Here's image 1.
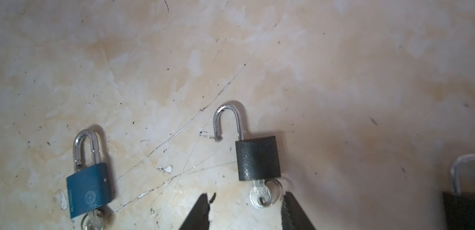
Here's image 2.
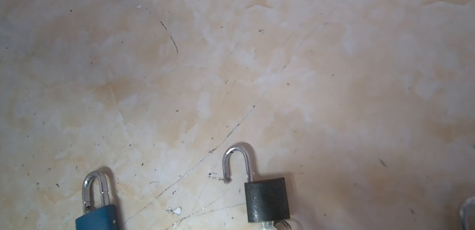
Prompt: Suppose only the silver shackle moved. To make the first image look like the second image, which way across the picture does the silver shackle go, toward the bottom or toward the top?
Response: Toward the bottom.

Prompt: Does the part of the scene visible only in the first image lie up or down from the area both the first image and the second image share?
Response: Down.

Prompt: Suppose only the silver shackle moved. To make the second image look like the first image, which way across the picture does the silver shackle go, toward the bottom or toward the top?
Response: Toward the top.

